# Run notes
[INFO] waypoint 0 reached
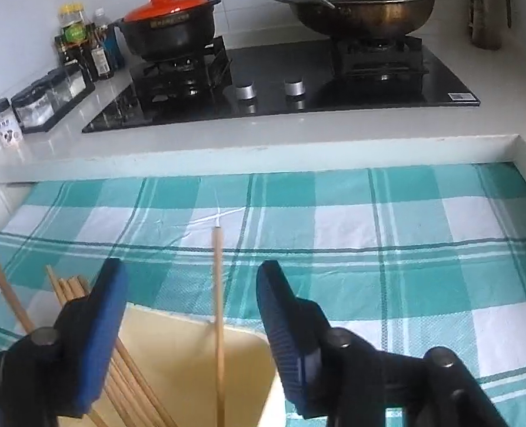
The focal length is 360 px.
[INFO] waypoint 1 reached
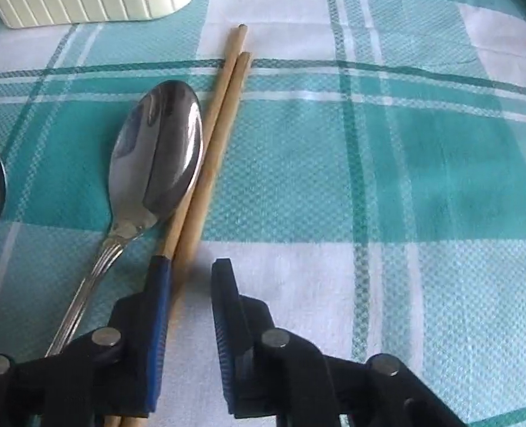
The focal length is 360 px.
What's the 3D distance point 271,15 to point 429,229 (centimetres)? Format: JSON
{"estimate_cm": 15.0}
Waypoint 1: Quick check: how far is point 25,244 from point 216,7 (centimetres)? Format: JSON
{"estimate_cm": 17.6}
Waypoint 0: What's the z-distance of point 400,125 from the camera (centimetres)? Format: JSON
{"estimate_cm": 51.2}
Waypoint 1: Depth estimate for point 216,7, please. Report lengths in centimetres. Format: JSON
{"estimate_cm": 19.8}
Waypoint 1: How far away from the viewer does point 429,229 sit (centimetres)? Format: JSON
{"estimate_cm": 14.2}
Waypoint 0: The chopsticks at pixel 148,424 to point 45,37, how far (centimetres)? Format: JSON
{"estimate_cm": 100.7}
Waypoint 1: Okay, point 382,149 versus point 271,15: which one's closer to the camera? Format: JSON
{"estimate": "point 382,149"}
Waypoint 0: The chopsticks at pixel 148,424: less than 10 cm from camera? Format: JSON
{"estimate": false}
